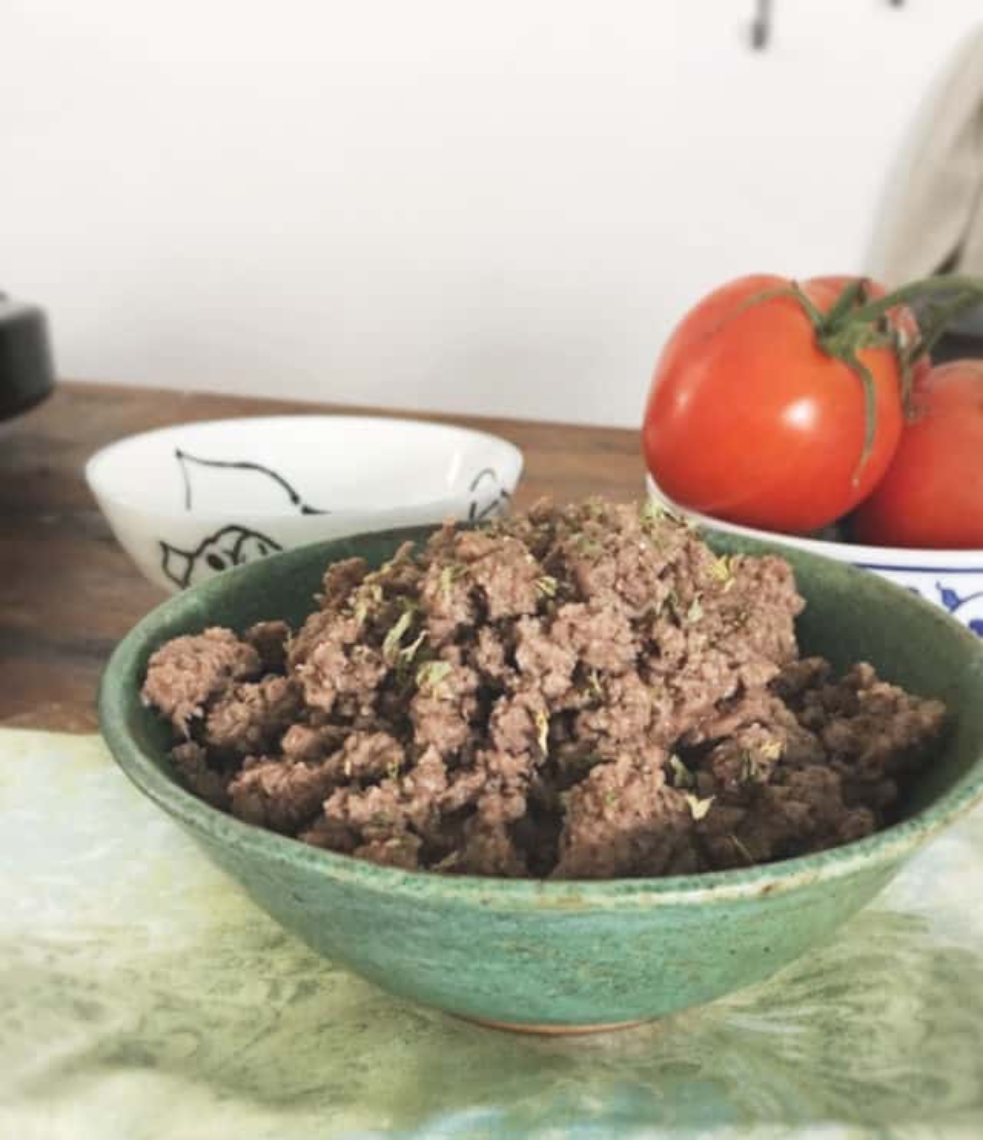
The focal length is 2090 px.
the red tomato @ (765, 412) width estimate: 6.9 cm
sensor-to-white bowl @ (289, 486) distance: 62.0 cm
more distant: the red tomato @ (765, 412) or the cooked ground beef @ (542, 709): The red tomato
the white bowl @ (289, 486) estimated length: 12.4 cm
